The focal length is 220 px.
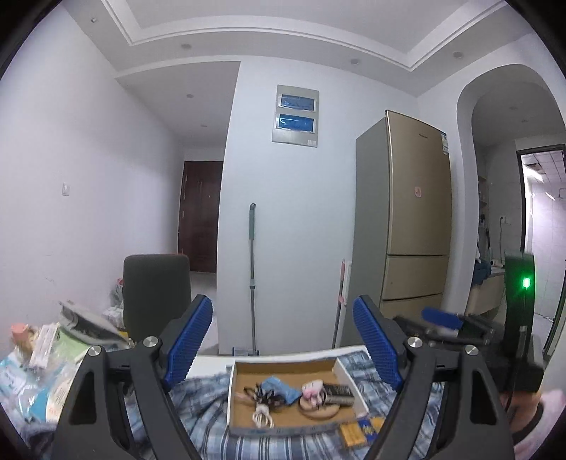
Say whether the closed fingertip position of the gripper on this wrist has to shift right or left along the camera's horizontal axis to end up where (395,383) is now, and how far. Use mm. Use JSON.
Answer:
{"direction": "right", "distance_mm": 45}

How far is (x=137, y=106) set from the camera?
1.791 metres

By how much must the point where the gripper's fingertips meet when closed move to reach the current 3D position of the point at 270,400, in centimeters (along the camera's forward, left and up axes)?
(19.5, 2.4, -27.1)

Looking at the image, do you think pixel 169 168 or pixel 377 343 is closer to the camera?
pixel 377 343

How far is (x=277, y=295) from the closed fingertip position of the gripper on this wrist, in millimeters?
1434

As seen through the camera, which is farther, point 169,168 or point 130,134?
point 169,168

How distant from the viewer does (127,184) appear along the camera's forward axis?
199.7 centimetres

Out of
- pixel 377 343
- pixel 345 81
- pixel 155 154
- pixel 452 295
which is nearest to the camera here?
pixel 377 343

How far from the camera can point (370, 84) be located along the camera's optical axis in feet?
4.864

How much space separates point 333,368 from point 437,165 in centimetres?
128.9

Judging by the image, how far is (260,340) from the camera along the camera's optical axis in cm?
152.3

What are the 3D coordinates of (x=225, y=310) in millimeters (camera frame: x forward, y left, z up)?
(1476, 412, -521)

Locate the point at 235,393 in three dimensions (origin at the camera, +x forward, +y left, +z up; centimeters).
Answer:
(35.5, 9.7, -31.8)

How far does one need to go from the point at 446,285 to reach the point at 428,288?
43.6 centimetres

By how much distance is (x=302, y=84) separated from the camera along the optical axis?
1.415 meters

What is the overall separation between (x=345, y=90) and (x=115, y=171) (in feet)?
7.732

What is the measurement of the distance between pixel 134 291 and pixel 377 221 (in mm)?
1365

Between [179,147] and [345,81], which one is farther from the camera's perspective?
[179,147]

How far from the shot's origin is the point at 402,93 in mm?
1529

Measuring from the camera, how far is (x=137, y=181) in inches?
87.04

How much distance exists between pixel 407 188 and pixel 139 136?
9.288 feet

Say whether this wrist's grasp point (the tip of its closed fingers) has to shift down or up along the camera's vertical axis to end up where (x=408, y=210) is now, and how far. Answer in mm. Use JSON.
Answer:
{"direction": "up", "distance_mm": 188}

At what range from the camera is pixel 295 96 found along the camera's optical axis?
1413 mm

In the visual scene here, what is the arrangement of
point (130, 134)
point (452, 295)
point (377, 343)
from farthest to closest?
1. point (130, 134)
2. point (452, 295)
3. point (377, 343)

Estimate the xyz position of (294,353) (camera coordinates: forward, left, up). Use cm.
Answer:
(156.7, -9.5, -91.8)

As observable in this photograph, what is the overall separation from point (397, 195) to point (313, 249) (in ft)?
2.299

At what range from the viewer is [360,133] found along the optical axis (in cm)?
150.1
